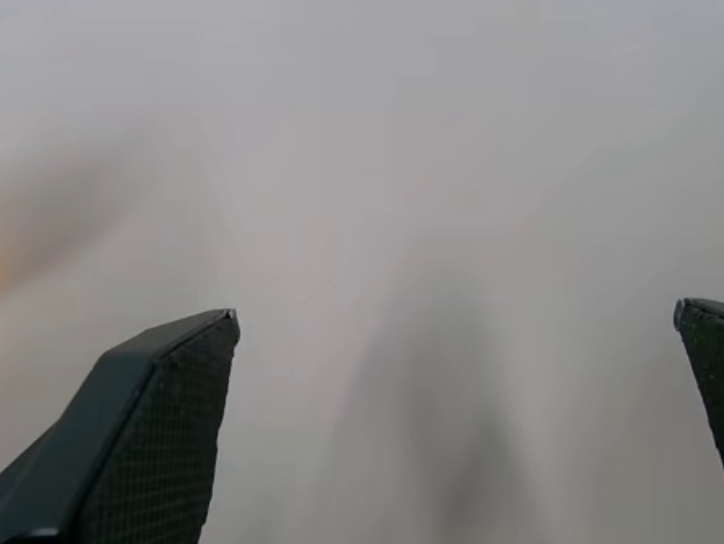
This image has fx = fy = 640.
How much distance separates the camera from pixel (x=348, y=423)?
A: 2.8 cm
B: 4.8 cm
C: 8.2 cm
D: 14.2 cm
D
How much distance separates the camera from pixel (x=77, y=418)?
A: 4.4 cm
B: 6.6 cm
B
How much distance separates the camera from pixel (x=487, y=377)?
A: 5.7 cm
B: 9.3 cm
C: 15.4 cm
C
